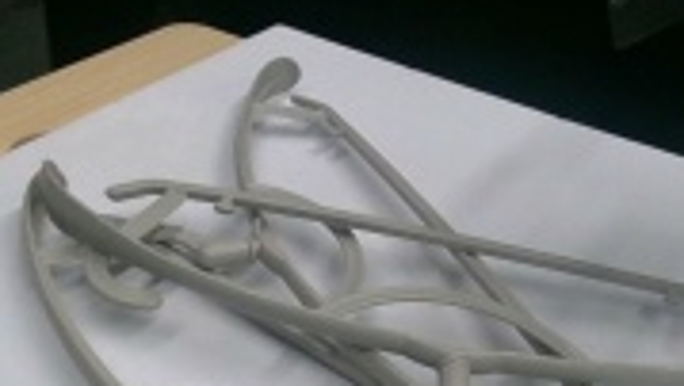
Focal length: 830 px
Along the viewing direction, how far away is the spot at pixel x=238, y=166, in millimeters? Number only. 507
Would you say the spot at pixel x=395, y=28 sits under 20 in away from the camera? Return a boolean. false
